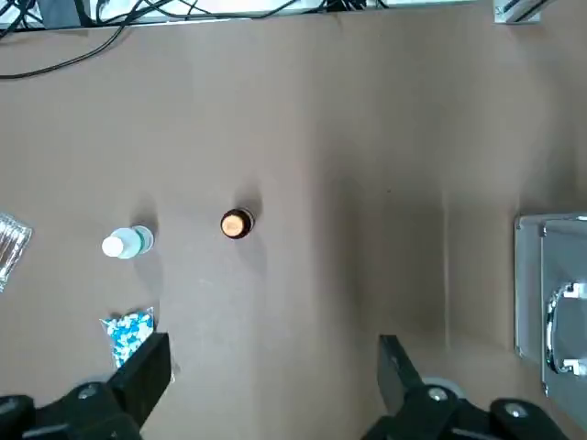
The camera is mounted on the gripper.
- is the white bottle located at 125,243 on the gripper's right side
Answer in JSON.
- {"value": false}
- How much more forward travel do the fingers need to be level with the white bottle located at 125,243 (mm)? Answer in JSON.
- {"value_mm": 346}
